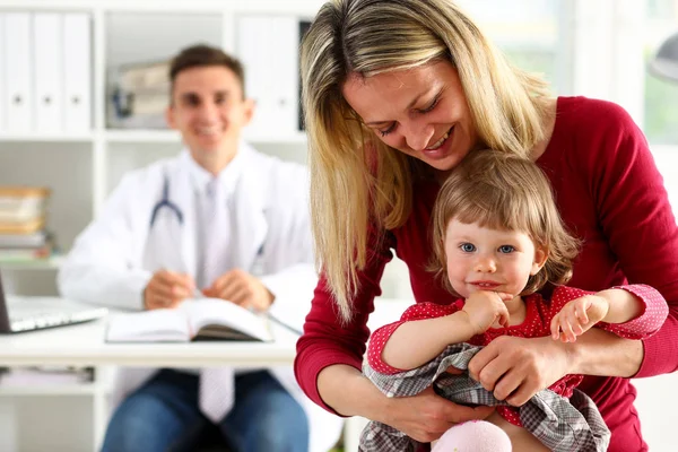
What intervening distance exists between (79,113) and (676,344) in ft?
8.57

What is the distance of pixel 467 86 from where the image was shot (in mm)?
1256

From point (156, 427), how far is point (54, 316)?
0.36 metres

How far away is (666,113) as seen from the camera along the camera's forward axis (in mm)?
3766

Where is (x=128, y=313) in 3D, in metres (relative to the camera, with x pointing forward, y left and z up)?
(2.43, 0.54, -0.23)

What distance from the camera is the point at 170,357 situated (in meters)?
2.02

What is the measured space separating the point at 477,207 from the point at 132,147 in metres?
2.74

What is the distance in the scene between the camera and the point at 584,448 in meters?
1.26

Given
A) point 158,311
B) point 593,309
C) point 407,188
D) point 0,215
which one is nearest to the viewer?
point 593,309

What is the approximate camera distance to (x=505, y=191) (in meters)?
1.25

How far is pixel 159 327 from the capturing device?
211cm

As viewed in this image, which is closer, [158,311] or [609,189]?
[609,189]

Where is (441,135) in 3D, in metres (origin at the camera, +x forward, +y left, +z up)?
(1.31, -0.14, 0.13)

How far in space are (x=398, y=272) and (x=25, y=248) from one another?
1411 millimetres

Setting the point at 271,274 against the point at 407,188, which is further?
the point at 271,274

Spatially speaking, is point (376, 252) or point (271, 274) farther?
point (271, 274)

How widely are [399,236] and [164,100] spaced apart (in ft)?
7.17

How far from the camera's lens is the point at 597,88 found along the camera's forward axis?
3.63 m

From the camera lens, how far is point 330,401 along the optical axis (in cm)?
140

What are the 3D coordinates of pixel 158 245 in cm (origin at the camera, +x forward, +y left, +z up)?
(291, 56, -6)

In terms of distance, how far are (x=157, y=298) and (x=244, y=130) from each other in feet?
3.80

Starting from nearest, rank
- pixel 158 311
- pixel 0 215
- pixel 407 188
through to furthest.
pixel 407 188
pixel 158 311
pixel 0 215

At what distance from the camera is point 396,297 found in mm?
3074
